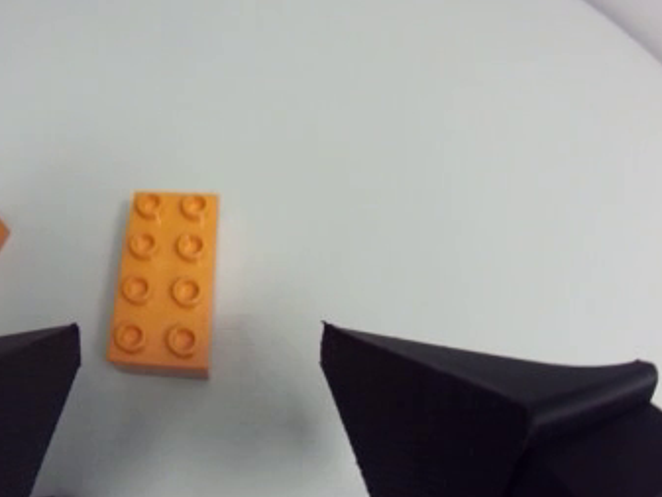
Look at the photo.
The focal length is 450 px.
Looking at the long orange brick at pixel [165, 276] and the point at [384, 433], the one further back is the long orange brick at pixel [165, 276].
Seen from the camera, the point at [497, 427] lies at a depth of 57 millimetres.
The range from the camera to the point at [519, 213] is 205 millimetres.
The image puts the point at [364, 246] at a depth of 179 millimetres.
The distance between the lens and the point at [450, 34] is 266 millimetres.
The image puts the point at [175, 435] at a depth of 131 millimetres.
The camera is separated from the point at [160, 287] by 134 millimetres.
